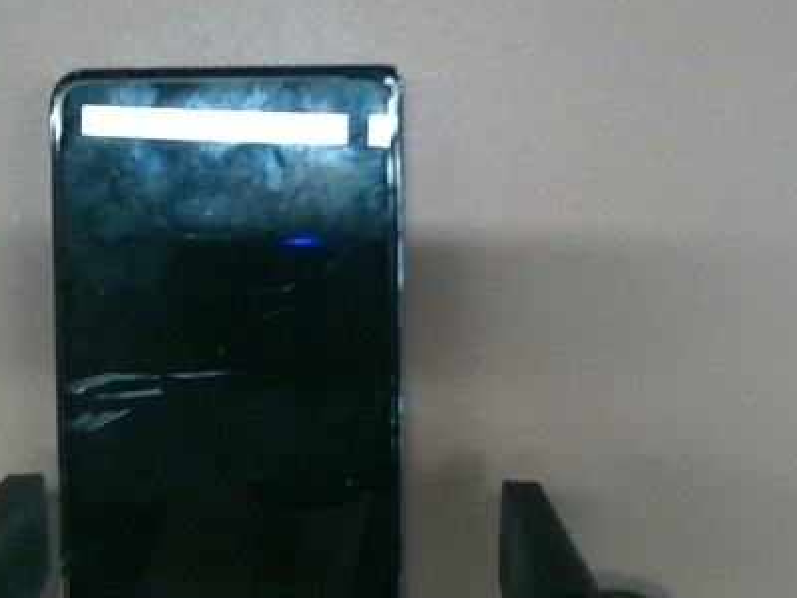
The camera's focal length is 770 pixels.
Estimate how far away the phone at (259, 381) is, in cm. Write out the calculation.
True span ~ 6.7 cm
Edges: (56, 384), (399, 379)
Span in pixels = sqrt((399 - 56)**2 + (384 - 379)**2) = 343 px
Depth = focal length * true span / span in pixels = 770 * 6.7 / 343 = 15.0 cm
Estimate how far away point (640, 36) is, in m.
0.16
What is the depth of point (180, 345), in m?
0.15
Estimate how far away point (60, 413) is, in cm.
15.1
